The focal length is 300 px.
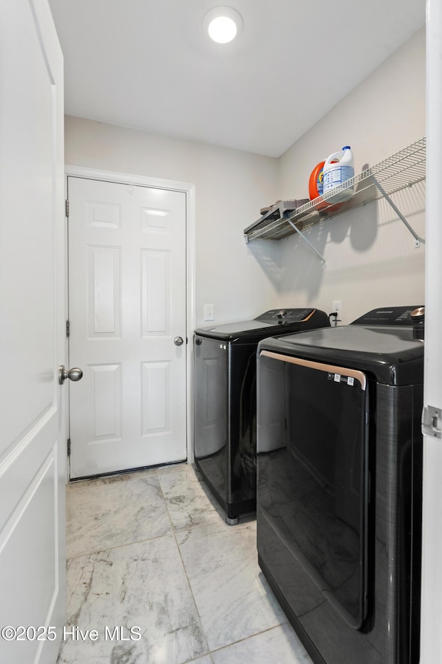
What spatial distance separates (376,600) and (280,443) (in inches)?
18.1

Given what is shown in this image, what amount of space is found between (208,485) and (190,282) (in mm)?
1405

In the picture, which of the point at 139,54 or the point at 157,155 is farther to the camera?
the point at 157,155

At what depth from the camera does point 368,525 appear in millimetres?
728

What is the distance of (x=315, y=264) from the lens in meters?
2.10

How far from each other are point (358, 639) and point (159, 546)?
995 millimetres

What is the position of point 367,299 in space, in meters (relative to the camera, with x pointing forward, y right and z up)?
(1.68, 0.82, 0.18)

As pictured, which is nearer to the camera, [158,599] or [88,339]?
[158,599]

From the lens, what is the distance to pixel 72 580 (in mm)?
1280

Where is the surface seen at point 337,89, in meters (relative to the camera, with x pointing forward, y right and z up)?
(1.75, 0.67, 1.40)

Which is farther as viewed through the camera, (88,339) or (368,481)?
(88,339)

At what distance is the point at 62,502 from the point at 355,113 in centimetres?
236

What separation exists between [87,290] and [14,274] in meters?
1.52

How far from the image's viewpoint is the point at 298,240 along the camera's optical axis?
2271 mm

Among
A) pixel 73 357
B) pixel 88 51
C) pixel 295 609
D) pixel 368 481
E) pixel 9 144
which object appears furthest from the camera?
pixel 73 357

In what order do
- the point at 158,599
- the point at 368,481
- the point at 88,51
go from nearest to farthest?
the point at 368,481 → the point at 158,599 → the point at 88,51

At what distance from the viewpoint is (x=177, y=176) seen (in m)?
2.23

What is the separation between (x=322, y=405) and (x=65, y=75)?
2.11 meters

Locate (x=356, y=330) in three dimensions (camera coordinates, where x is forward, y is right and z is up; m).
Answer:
(1.20, 0.54, 0.01)

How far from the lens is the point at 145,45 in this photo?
146 cm

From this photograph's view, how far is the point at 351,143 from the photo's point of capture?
1737mm

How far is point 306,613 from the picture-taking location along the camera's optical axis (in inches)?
37.7

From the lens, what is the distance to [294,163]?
2.29m
